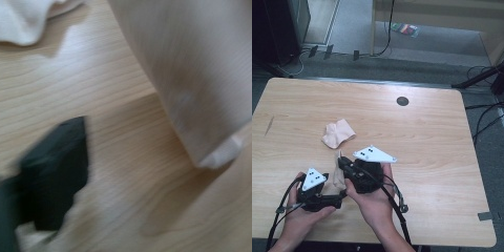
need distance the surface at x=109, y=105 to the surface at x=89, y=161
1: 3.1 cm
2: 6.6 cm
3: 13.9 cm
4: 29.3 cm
2
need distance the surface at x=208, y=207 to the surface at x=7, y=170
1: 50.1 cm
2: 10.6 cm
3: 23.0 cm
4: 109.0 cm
2
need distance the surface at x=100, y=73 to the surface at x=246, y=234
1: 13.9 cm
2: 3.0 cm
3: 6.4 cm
1
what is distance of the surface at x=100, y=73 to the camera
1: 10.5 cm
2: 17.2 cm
2
